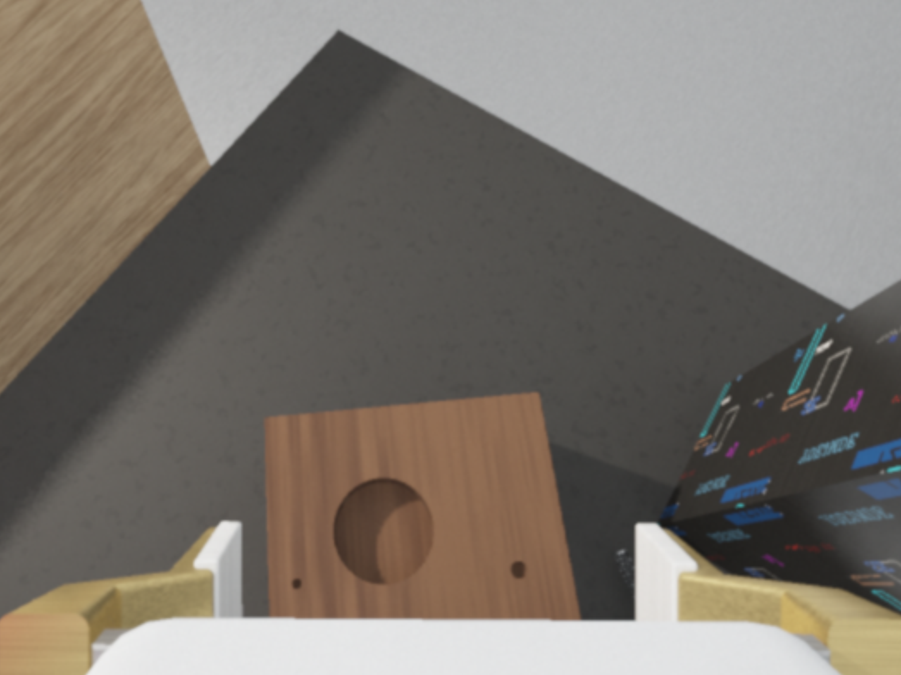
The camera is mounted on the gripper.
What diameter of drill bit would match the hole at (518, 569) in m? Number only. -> 0.007
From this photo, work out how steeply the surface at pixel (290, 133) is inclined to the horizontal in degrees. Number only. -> 0
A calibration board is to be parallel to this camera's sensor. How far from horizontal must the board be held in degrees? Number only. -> 19
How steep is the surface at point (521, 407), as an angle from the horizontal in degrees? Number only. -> 0
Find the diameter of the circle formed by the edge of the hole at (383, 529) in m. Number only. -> 0.043
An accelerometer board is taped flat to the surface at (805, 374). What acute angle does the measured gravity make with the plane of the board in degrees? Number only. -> 0
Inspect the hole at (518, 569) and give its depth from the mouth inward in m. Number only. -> 0.006
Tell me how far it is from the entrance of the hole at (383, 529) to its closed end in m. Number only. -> 0.015
